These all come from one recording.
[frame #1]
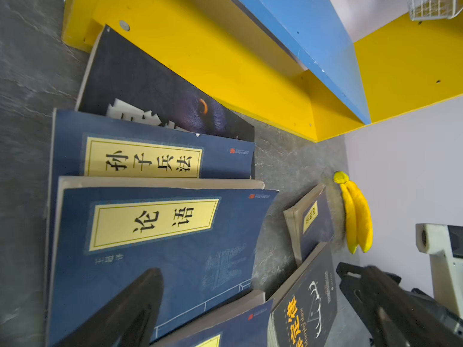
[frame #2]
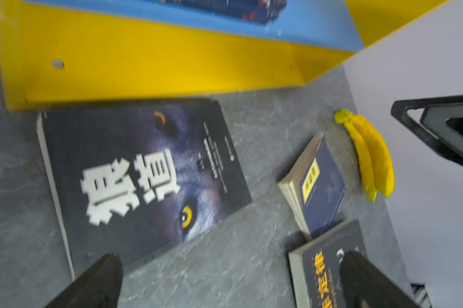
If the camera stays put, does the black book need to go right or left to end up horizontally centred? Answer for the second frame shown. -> right
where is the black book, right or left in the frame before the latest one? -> right
